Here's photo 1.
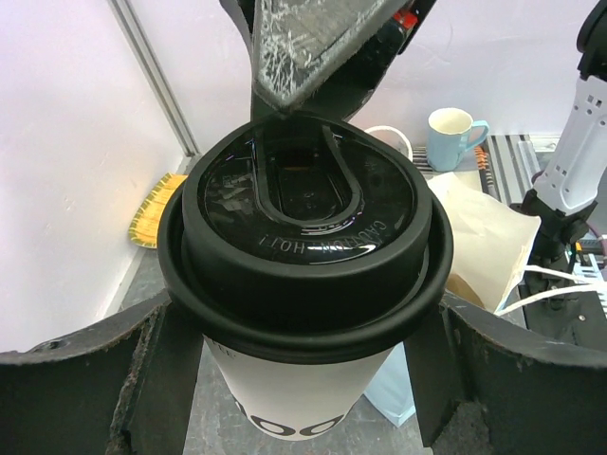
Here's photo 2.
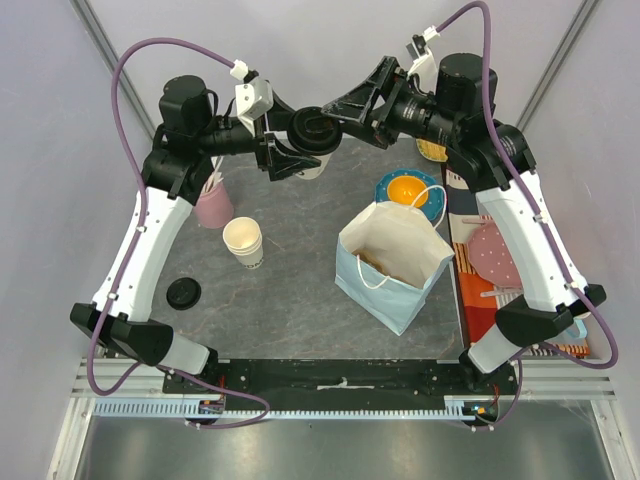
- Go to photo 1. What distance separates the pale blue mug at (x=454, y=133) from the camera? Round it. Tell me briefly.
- The camera is 75 cm from the pale blue mug at (x=454, y=133).
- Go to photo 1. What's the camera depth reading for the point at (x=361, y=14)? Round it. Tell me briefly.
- It's 10 cm away.
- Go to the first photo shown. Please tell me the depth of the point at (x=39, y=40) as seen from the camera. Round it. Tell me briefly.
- Looks like 56 cm.
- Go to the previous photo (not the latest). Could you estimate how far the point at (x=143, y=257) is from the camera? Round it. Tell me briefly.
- Estimated at 76 cm.
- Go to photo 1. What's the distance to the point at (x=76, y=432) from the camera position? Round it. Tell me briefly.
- Estimated at 6 cm.
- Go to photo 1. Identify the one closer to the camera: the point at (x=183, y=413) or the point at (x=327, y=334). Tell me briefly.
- The point at (x=327, y=334) is closest.
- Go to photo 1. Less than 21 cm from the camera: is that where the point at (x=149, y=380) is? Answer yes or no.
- Yes.
